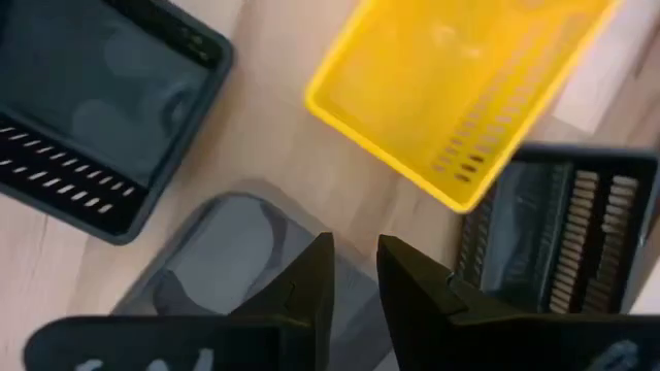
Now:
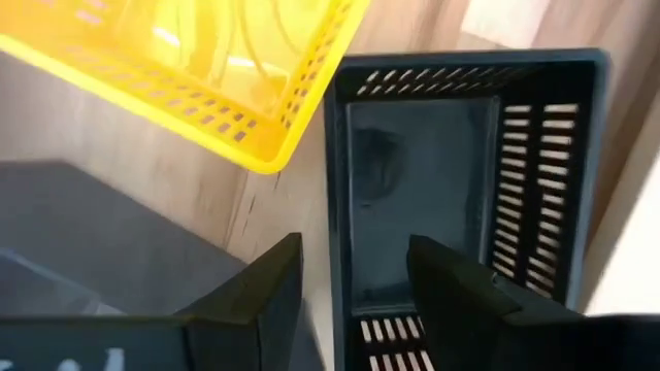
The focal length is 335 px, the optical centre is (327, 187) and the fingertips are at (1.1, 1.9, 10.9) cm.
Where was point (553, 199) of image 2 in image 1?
[614, 240]
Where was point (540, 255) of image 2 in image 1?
[600, 278]
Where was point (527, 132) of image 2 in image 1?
[594, 191]
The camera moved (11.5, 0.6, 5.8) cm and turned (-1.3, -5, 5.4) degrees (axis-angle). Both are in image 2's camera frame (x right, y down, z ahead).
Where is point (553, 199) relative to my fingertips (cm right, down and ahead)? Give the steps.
In image 1: (614, 240)
Lens distortion: small
Without the rotation = (614, 240) rotated by (1.3, 5, -5.4) degrees = (672, 206)
Disparity in x = 672 - 553 = 119 px
Pixels from centre = 672 - 327 = 345 px
Depth = (focal length * move right - pixels from centre * move ahead) / disparity = (335 * 11.5 - 345 * 5.8) / 119 = (3852.5 - 2001) / 119 = 1851.5 / 119 = 15.6 cm
Right of the camera ≈ 10.7 cm
Down from the camera ≈ 0.6 cm
Offset = (right, down, depth) - fingertips = (10.7, 0.6, 15.6) - (1.1, 1.9, 10.9) = (9.6, -1.3, 4.7) cm
Would closing now pinch that exact spot? no
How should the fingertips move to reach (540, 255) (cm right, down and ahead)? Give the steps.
In image 1: (600, 278)
Lens distortion: small
Without the rotation = (600, 278) rotated by (1.3, 5, -5.4) degrees = (659, 248)
Disparity in x = 659 - 540 = 119 px
Pixels from centre = 659 - 327 = 332 px
Depth = (focal length * move right - pixels from centre * move ahead) / disparity = (335 * 11.5 - 332 * 5.8) / 119 = (3852.5 - 1925.6) / 119 = 1926.9 / 119 = 16.2 cm
Right of the camera ≈ 10.5 cm
Down from the camera ≈ 3.3 cm
Offset = (right, down, depth) - fingertips = (10.5, 3.3, 16.2) - (1.1, 1.9, 10.9) = (9.4, 1.4, 5.3) cm
Would closing now pinch that exact spot? no
